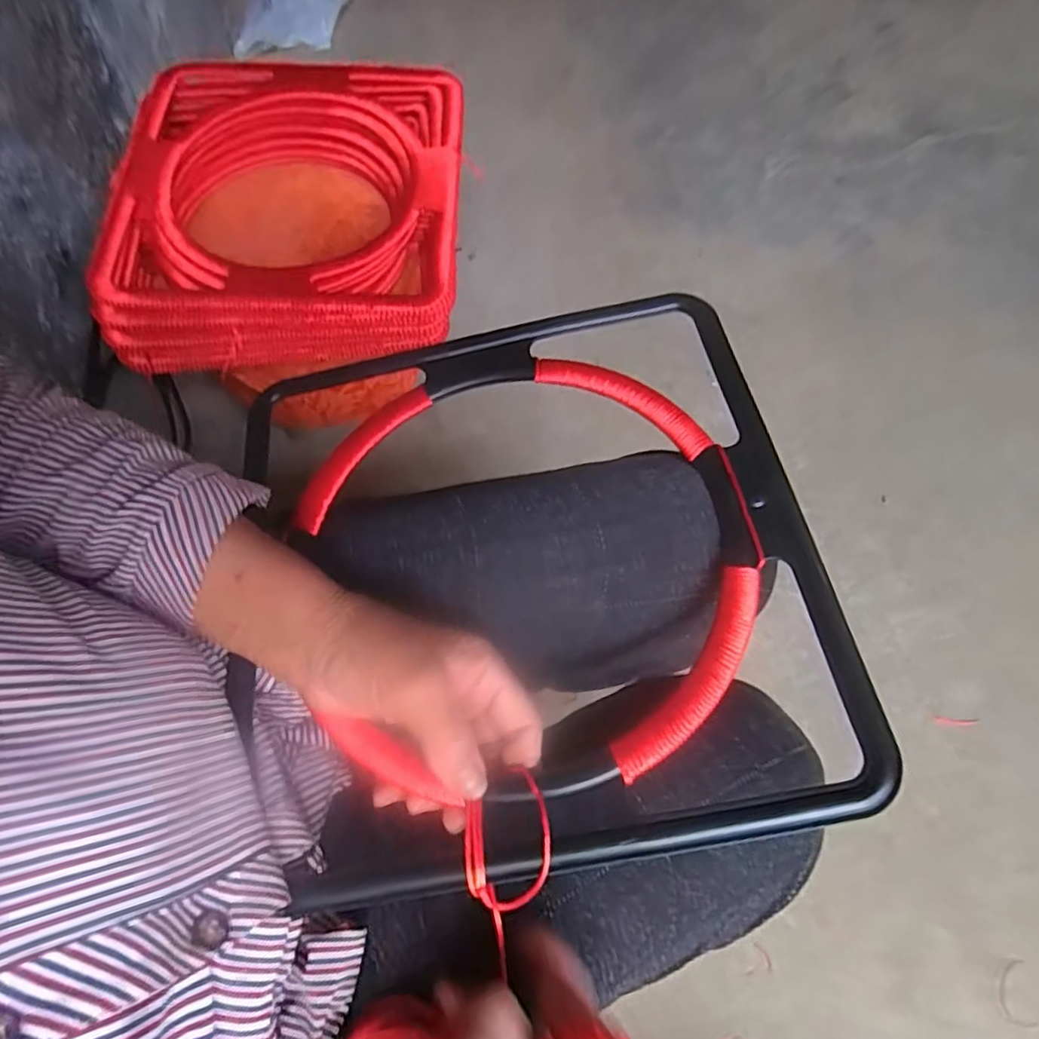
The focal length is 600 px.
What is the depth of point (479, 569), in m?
0.32
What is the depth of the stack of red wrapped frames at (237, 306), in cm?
63.3
